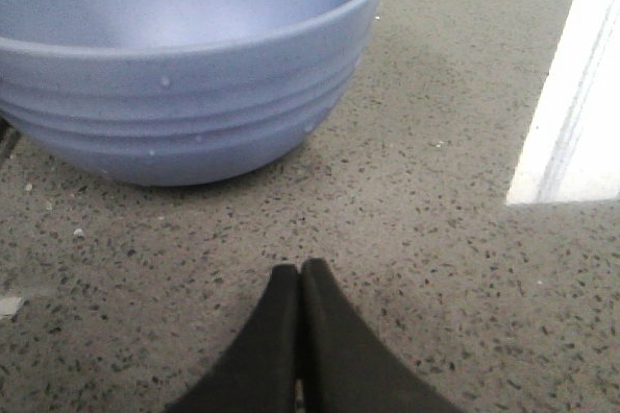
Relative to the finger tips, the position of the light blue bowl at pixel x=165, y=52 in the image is higher.
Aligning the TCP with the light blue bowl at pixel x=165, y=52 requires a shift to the left.
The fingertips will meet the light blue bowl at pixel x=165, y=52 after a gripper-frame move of 3.3 cm to the left, 5.2 cm up and 2.4 cm forward.
